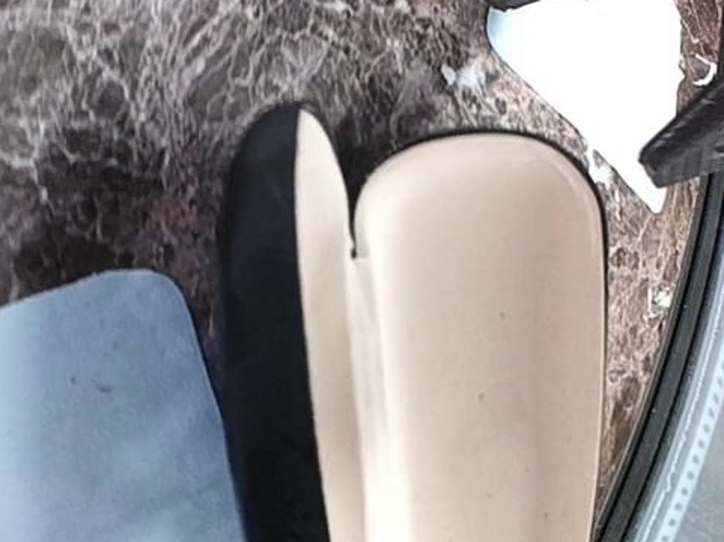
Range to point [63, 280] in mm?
about 92 mm
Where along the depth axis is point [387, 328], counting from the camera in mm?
about 123 mm
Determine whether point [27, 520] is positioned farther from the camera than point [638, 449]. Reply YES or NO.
NO
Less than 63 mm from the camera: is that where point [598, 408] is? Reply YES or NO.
NO
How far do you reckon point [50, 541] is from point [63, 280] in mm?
about 57 mm
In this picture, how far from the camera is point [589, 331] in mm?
about 112 mm
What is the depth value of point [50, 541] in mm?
about 88 mm
